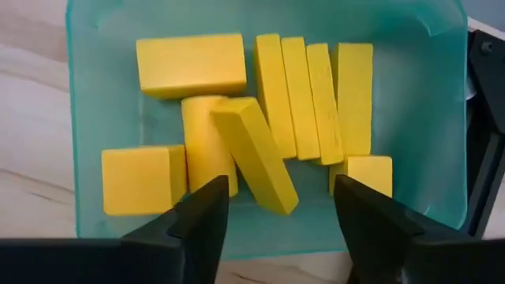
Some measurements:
Is 3 inches more than the distance from the fingertips to the bin at pixel x=427, y=150? Answer yes or no.
no
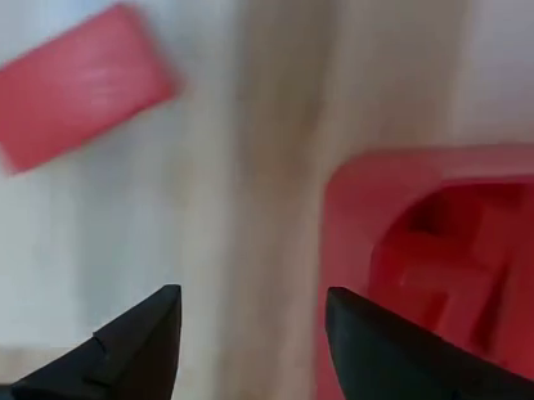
Is 2.5 inches more than the distance from the fingertips to the small red block? Answer yes or no.
no
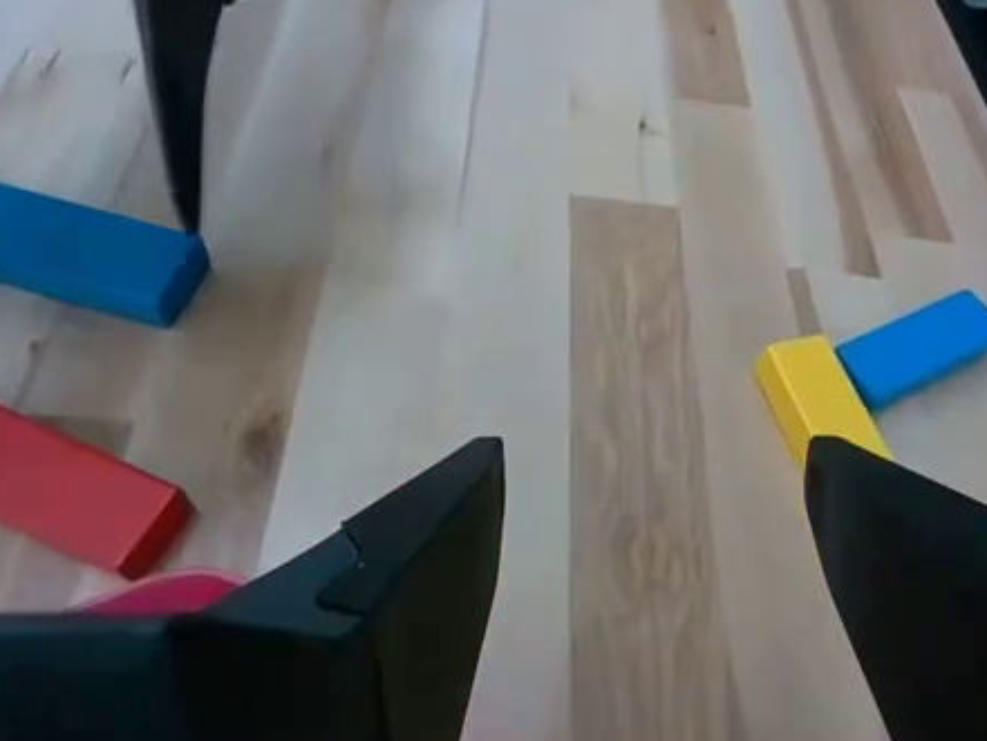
Is 18 inches more than the distance from the fingertips to the blue block at pixel x=918, y=350? Answer yes or no.
yes
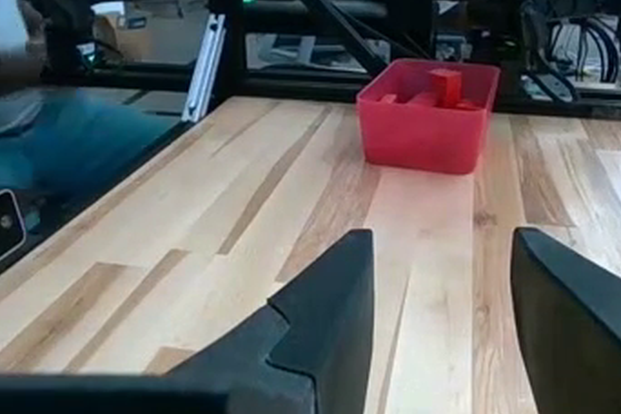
Is 30 inches more than the distance from the fingertips to the red bin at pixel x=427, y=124? Answer yes or no.
yes
